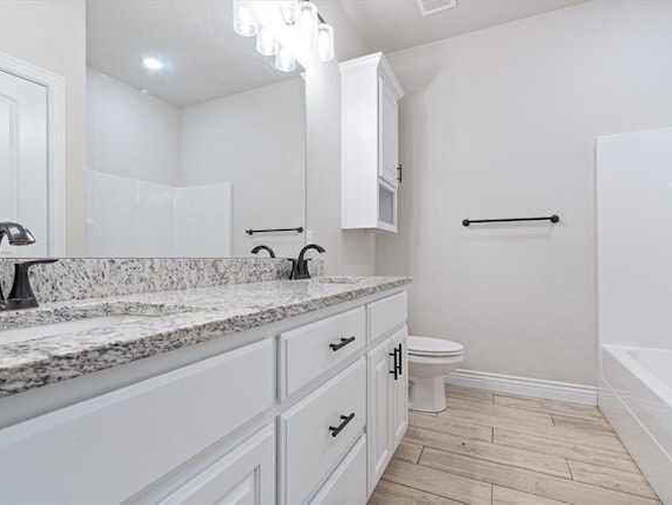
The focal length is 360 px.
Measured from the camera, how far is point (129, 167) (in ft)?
3.50

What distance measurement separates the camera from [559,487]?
1.45 meters

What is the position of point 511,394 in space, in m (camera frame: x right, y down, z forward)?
(1.20, 0.97, 2.43)

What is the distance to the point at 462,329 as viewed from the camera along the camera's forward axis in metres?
2.60

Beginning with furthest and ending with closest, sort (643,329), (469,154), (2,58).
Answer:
1. (469,154)
2. (643,329)
3. (2,58)

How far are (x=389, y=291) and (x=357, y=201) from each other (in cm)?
93

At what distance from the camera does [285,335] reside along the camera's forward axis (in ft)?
2.46

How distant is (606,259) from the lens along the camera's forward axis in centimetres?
216

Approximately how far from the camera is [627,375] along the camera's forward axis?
68.1 inches

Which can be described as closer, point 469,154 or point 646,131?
point 646,131

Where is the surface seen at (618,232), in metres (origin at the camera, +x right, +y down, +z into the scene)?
(1.69, -0.12, 2.13)

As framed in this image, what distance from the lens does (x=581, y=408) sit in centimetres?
221

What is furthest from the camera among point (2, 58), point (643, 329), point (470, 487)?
point (643, 329)

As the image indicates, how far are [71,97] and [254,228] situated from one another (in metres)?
0.78

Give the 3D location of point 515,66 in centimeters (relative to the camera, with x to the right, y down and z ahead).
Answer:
(125, -129, 248)

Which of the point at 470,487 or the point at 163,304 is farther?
the point at 470,487

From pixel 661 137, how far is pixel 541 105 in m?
0.69

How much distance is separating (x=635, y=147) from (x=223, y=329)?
2.58 meters

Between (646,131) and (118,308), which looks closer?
(118,308)

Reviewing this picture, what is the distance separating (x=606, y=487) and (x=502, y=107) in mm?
2249

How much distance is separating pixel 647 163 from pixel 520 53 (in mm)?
1091

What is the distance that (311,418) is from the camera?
833 mm

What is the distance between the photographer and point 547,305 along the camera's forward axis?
2.37 m
